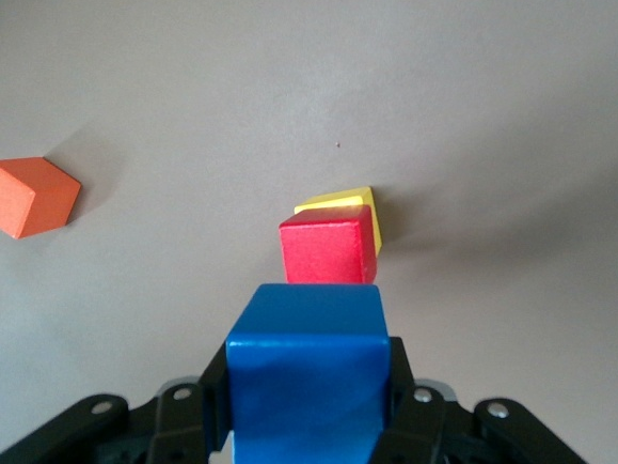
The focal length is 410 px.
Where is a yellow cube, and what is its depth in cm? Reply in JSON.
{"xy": [361, 196], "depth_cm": 29.0}
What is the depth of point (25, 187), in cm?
33.9
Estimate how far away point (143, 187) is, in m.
0.372
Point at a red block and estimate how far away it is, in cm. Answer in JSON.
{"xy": [328, 242], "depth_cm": 23.8}
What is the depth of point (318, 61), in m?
0.319
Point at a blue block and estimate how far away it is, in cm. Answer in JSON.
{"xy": [310, 352], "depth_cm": 13.3}
